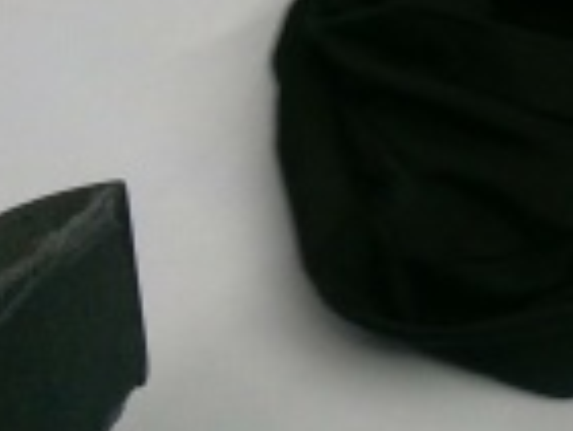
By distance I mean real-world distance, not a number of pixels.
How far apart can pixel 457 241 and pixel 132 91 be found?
121 mm

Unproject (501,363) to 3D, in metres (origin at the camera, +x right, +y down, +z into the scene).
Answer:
(0.049, 0.034, 0.201)

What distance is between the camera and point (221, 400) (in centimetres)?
20.8

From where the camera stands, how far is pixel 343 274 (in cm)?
20.1

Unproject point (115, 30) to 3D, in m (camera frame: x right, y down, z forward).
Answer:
(-0.051, -0.058, 0.290)

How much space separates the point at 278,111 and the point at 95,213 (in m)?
0.154

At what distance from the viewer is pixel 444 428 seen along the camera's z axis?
199 mm

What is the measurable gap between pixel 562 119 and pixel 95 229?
0.134m

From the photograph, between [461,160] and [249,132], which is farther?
[249,132]

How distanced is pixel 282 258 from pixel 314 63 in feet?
0.173

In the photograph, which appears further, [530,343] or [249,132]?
[249,132]

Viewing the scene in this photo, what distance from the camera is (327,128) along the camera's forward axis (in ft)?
0.757

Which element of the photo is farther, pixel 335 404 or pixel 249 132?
pixel 249 132

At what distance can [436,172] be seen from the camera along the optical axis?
20.0 cm

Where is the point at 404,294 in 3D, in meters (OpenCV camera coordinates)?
(0.026, 0.017, 0.195)

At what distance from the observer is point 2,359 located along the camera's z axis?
7.6 centimetres

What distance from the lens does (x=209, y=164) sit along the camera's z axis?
0.252 metres

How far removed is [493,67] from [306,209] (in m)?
0.056

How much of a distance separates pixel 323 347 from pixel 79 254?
0.442 ft

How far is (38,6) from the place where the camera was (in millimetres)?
298

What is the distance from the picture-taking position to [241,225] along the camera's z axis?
0.239 m
